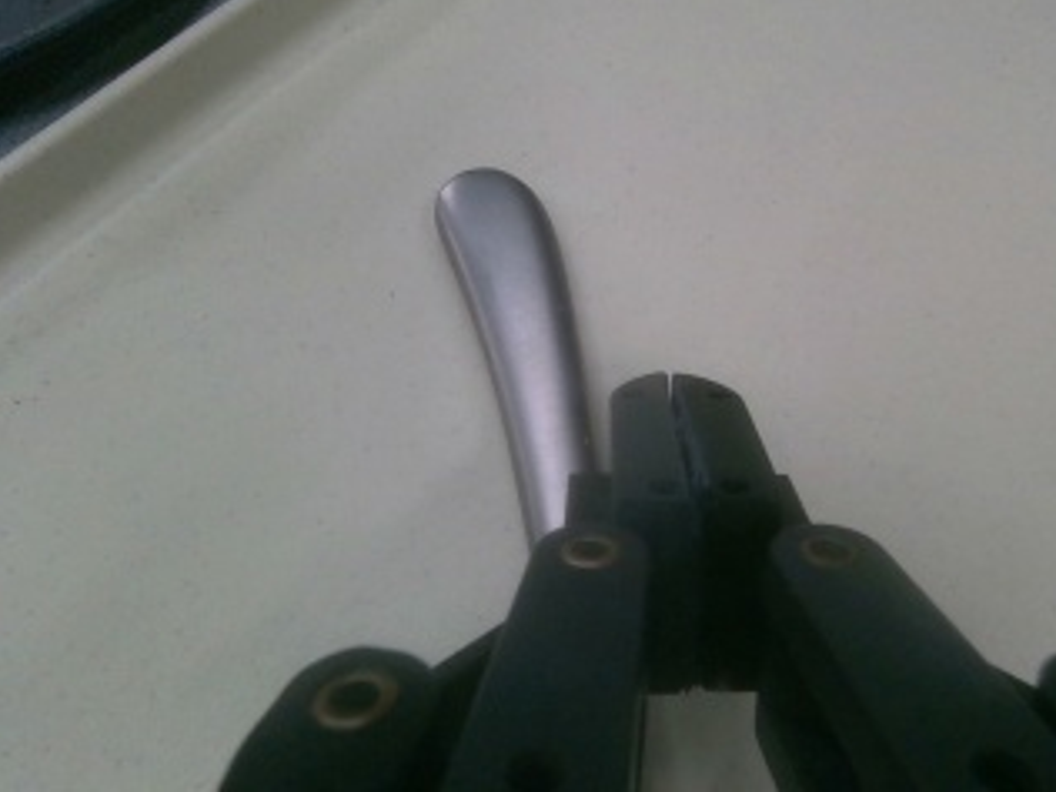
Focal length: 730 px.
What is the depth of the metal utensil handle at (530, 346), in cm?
11.8
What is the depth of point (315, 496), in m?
0.109
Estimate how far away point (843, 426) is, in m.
0.120
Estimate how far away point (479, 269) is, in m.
0.121
